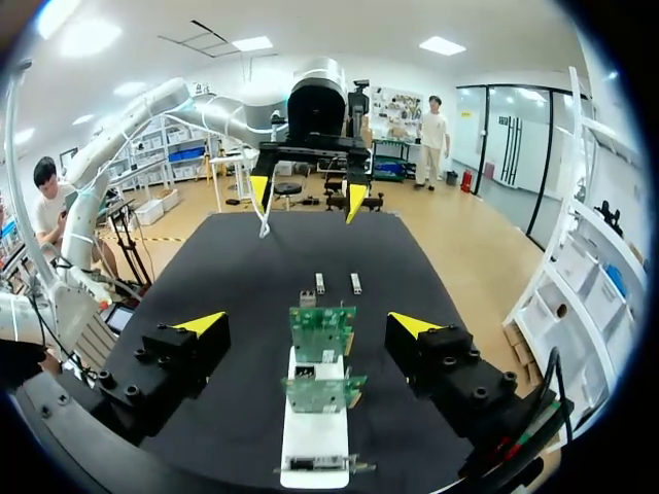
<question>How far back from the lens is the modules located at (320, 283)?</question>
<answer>About 17.1 in from the camera.</answer>
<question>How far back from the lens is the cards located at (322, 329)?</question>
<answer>About 8.6 in from the camera.</answer>
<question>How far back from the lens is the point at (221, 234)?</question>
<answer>About 24.1 in from the camera.</answer>
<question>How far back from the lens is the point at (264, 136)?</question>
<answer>About 15.7 in from the camera.</answer>
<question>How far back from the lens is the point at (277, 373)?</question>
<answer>About 10.7 in from the camera.</answer>
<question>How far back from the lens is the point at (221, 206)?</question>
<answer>About 102.0 in from the camera.</answer>
